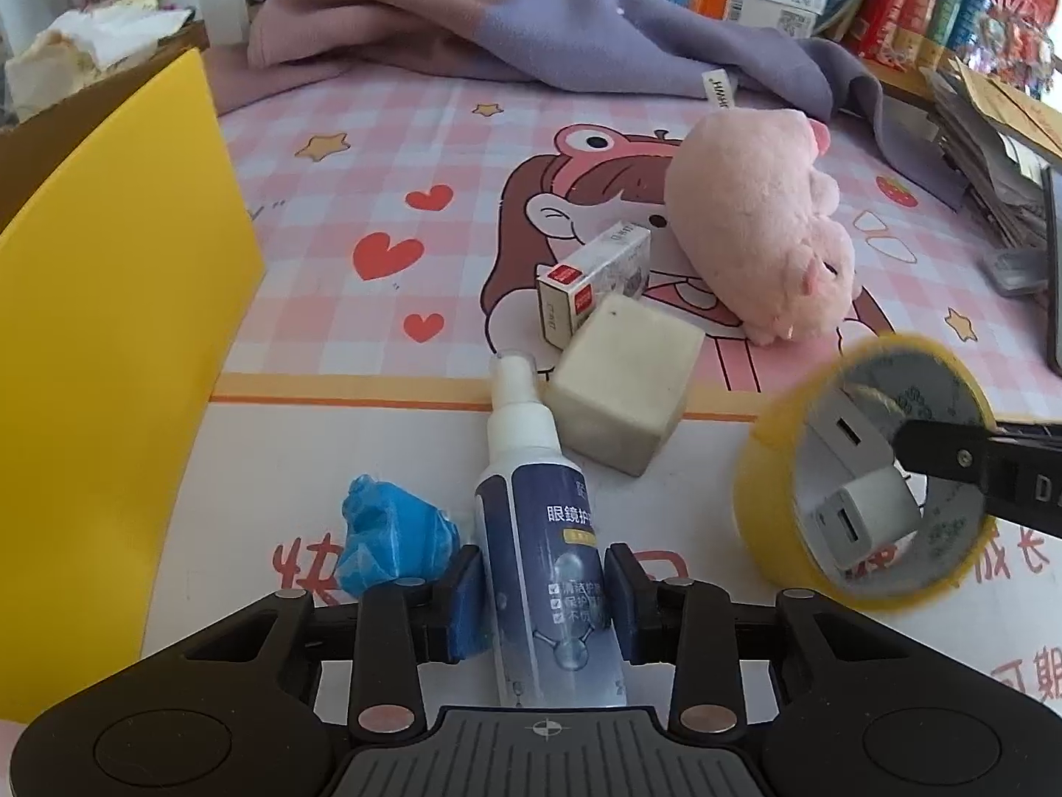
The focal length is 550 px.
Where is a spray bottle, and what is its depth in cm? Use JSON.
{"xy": [545, 551], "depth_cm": 13.1}
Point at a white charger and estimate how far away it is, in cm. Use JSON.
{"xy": [862, 514], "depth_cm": 13.2}
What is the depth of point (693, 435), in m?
0.200
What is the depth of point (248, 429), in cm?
18.7
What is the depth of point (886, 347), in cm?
13.5
